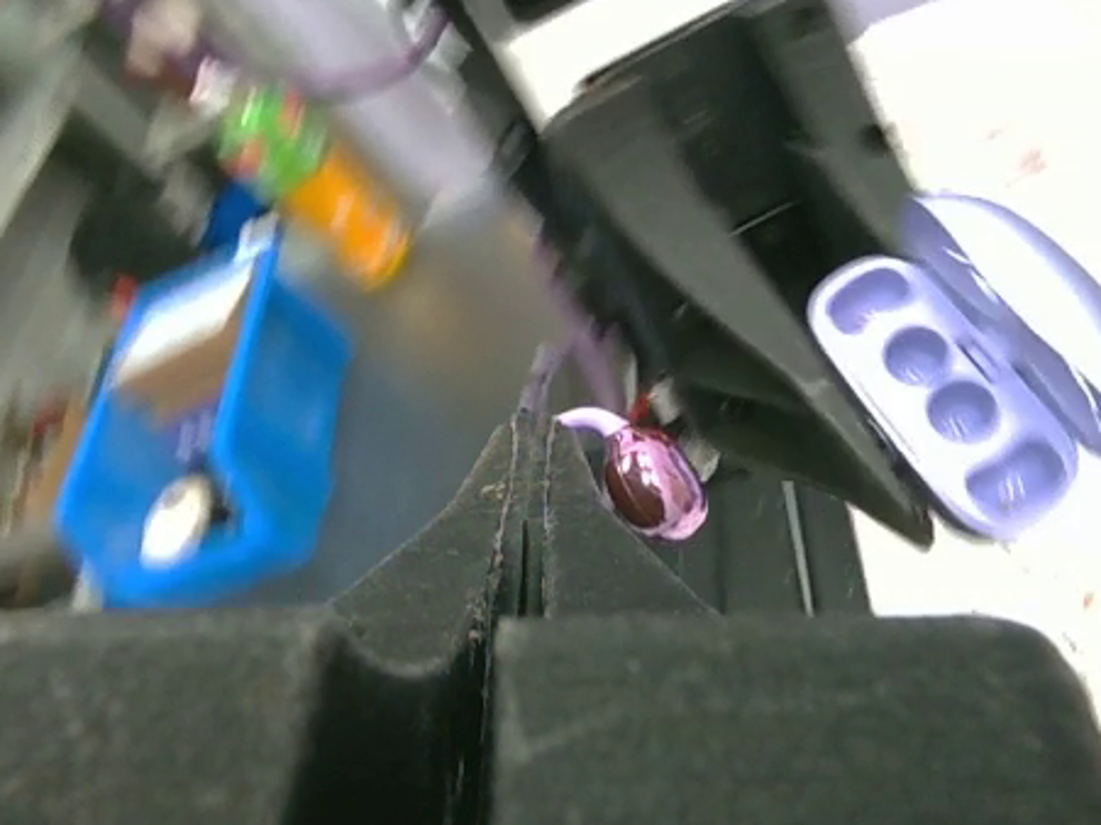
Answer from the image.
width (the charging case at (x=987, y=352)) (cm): 5
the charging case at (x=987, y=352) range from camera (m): 0.18
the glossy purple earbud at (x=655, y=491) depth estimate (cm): 14
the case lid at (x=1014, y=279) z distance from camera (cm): 17
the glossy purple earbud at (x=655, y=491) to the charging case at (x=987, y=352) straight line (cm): 8
